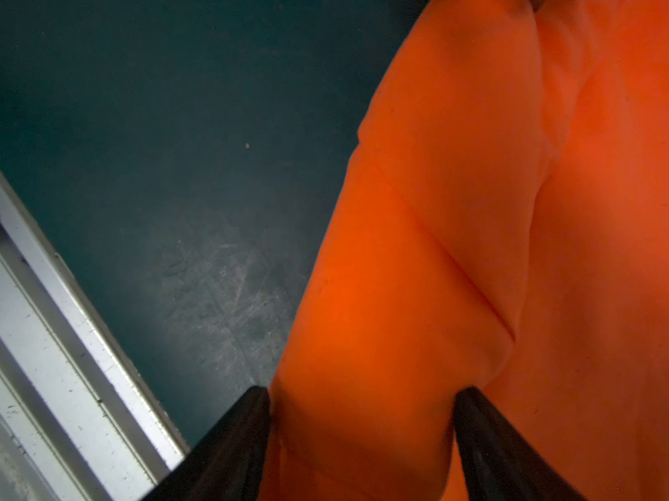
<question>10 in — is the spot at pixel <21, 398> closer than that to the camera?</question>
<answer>Yep.</answer>
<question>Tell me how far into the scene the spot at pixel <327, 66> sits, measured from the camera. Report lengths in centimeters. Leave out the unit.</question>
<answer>16</answer>
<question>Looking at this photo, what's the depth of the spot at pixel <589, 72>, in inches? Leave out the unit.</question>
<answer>5</answer>
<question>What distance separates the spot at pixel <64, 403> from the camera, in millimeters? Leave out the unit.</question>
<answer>157</answer>
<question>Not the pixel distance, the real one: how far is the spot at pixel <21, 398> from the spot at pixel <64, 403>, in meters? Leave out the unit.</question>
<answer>0.02</answer>
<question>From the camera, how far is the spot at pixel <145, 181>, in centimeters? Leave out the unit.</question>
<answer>16</answer>
